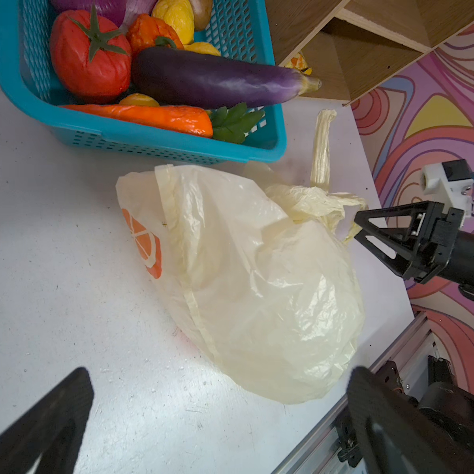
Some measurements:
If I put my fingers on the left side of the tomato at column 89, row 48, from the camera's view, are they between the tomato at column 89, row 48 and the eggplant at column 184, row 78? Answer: no
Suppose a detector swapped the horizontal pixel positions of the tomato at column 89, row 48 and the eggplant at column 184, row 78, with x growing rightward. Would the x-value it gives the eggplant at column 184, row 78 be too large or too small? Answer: too small
